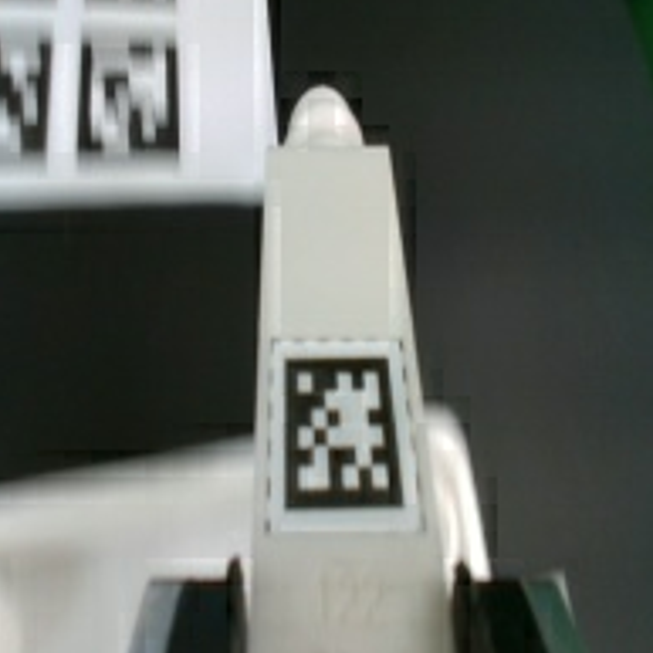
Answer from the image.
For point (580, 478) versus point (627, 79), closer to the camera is point (580, 478).
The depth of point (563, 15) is 0.358 m.
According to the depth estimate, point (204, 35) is 0.293 m from the camera.
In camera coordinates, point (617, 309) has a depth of 0.297 m.
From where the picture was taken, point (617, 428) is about 0.275 m away.
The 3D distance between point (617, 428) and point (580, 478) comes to 0.030 m.
